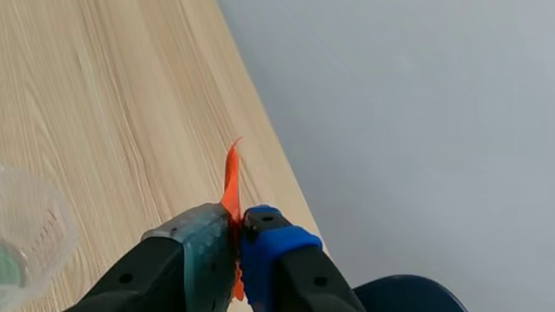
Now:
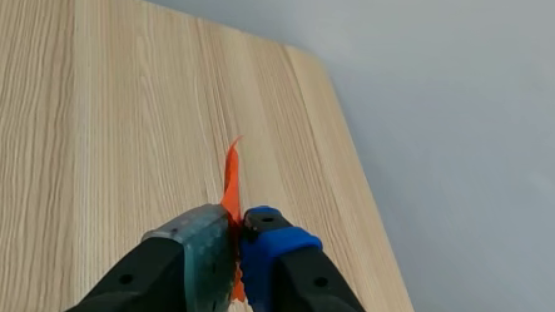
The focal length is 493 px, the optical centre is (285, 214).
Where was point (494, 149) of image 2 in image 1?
[360, 32]
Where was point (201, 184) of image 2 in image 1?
[72, 52]
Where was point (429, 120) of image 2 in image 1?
[299, 6]
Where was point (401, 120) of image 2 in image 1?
[274, 8]
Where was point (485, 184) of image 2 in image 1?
[355, 68]
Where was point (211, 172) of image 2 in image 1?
[81, 41]
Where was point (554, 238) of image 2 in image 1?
[418, 116]
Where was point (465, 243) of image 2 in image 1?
[343, 129]
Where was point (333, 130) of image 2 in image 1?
[206, 12]
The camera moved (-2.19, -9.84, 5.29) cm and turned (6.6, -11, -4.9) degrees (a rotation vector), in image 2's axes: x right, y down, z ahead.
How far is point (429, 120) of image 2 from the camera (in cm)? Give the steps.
Match in image 1: (299, 6)
Lens distortion: small
Without the rotation = (299, 6) rotated by (-6.6, 11, 4.9) degrees = (408, 71)
Parallax in y = 71 − 120 = -49 px
Pixels from centre = 71 − 214 = -143 px
Depth = (focal length × move down − pixels from centre × move ahead) / parallax = (493 × (-9.84) − (-143) × 5.29) / (-49) = (-4851.12 − (-756.47)) / (-49) = -4094.65 / (-49) = 83.6 cm
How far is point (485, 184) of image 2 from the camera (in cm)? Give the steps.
Match in image 1: (355, 68)
Lens distortion: small
Without the rotation = (355, 68) rotated by (-6.6, 11, 4.9) degrees = (463, 133)
Parallax in y = 133 − 184 = -51 px
Pixels from centre = 133 − 214 = -81 px
Depth = (focal length × move down − pixels from centre × move ahead) / parallax = (493 × (-9.84) − (-81) × 5.29) / (-51) = (-4851.12 − (-428.49)) / (-51) = -4422.63 / (-51) = 86.7 cm
